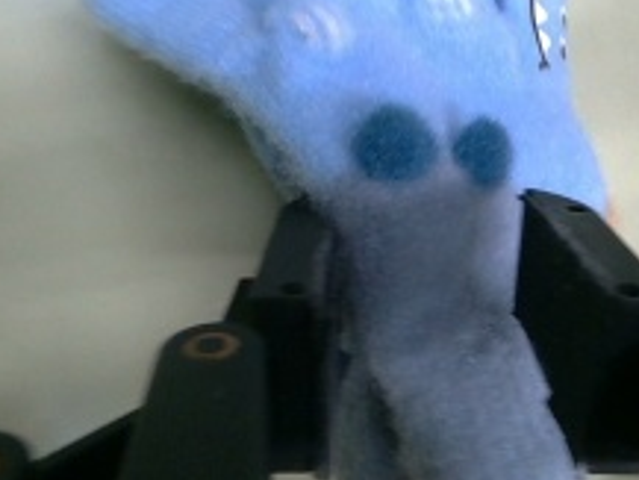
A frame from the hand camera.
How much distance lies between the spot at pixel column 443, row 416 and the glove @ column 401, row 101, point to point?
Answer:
44 millimetres
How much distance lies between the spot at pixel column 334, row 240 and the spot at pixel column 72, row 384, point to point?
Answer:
67 millimetres
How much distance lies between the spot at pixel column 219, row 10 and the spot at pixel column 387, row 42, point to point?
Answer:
30 millimetres
